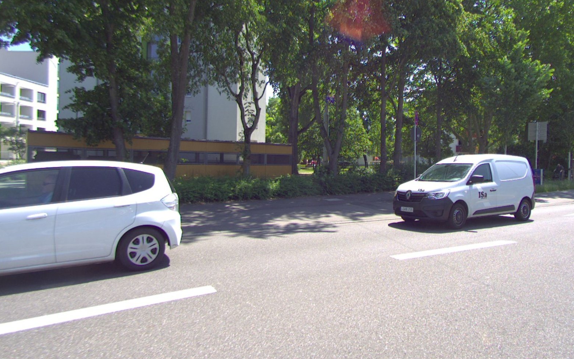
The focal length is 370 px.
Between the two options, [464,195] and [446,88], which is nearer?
[464,195]

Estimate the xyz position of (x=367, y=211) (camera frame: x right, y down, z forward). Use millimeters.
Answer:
(2464, 931, 11060)

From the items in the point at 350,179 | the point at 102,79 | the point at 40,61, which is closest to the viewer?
the point at 40,61

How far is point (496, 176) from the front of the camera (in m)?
9.18

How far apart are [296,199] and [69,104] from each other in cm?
807

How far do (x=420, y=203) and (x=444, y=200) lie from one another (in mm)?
563

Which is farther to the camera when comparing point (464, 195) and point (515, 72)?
point (515, 72)

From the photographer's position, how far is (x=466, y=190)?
335 inches

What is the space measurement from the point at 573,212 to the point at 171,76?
14.1m

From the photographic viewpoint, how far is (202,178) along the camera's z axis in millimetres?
13311

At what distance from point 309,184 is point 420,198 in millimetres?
6493

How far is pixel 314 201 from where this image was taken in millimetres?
13129

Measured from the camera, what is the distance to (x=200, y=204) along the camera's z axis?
11974 millimetres

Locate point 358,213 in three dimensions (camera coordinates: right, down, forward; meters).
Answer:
(2.10, 0.95, 10.74)

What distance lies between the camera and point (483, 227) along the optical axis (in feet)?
28.0

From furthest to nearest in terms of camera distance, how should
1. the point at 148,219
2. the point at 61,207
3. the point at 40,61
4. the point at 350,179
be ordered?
the point at 350,179 > the point at 40,61 > the point at 148,219 > the point at 61,207

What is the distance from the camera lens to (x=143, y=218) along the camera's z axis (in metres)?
5.30

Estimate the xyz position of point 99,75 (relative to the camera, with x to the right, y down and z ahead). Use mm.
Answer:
(-5858, -3133, 11674)

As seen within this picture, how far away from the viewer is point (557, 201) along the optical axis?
14424 millimetres

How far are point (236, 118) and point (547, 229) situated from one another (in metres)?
31.7

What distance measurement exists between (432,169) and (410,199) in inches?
65.1

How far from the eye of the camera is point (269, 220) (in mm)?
9384

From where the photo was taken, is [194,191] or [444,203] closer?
[444,203]
